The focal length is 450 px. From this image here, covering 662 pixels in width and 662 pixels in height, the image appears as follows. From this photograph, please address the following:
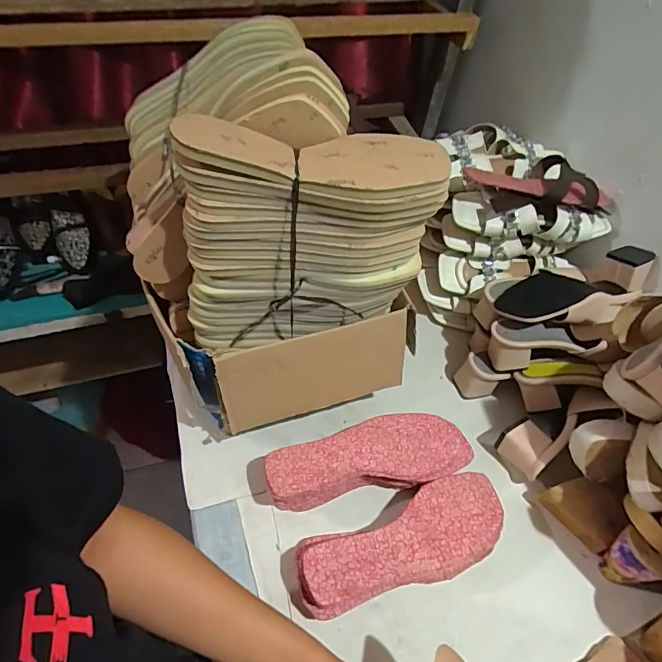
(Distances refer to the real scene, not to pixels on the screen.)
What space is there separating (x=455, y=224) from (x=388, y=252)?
0.27 metres

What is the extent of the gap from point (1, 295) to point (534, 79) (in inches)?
45.63

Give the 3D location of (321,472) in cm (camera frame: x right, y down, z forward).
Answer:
(-1.1, 16.6, 52.4)

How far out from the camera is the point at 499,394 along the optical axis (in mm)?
689

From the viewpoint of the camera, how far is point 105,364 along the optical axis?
3.952 ft

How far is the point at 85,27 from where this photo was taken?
598mm

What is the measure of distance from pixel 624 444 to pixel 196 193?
50.5cm

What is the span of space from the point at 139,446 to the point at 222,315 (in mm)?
1049

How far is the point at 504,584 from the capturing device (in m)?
0.52

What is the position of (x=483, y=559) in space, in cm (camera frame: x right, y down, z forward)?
(18.3, 27.4, 53.8)

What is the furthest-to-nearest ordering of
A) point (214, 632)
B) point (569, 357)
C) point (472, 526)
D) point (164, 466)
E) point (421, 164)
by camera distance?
point (164, 466) > point (569, 357) > point (472, 526) > point (421, 164) > point (214, 632)

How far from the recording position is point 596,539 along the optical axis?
54.3 centimetres

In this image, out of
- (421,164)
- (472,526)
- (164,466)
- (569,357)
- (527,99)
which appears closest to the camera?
(421,164)

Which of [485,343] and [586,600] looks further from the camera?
[485,343]

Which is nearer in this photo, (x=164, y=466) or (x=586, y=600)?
(x=586, y=600)

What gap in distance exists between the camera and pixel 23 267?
89.9cm

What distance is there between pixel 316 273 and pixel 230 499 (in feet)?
0.98

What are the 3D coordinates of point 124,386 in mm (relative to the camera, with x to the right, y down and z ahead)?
(-610, 165, 1315)

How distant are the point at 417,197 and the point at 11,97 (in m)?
0.95

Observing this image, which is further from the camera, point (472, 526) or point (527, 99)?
point (527, 99)

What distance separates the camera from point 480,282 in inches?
27.83

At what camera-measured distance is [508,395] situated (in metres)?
0.68

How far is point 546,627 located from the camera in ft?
1.63
